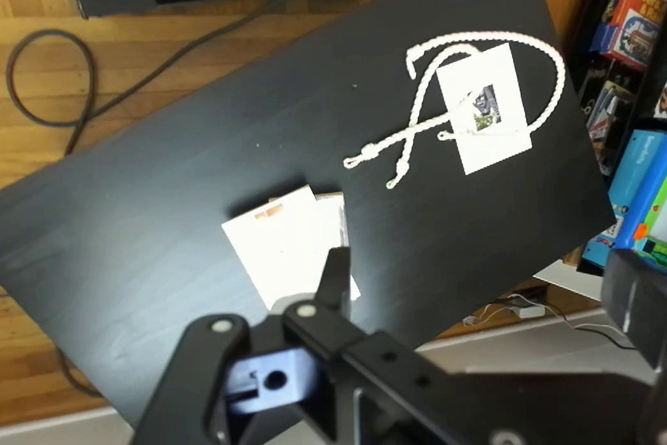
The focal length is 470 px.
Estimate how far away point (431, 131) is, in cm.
75.0
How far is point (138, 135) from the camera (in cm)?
63.6
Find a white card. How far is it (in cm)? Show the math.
Position in the image: (493, 119)
Edges: (471, 55), (501, 160)
Span in pixels = sqrt((501 - 471)^2 + (160 - 55)^2) = 109 px
True span ≈ 17.8 cm
Depth = focal length * true span / span in pixels = 470 * 17.8 / 109 = 76.8 cm
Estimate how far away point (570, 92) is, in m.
0.802
